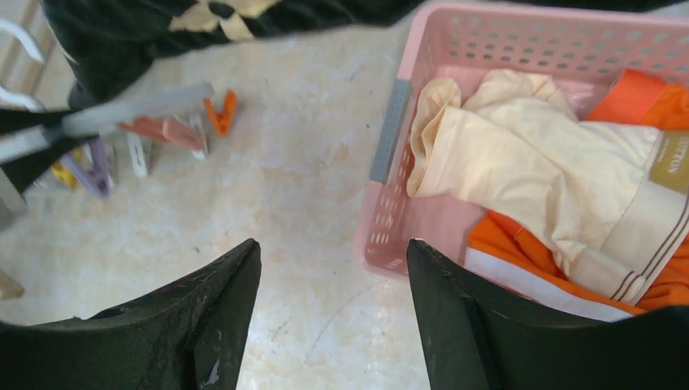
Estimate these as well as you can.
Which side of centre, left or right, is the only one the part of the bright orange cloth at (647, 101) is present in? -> right
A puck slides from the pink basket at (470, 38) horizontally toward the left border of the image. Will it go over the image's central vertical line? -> yes
